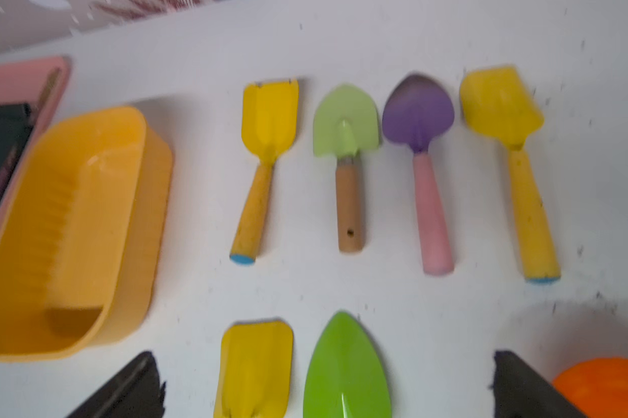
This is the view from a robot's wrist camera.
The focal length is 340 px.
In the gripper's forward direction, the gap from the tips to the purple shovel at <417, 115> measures 26.6cm.
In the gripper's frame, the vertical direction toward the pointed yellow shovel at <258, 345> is down.
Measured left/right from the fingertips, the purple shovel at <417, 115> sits 9.4cm to the right.
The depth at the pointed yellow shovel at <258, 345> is 29.8cm.
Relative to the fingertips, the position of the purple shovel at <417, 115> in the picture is higher.
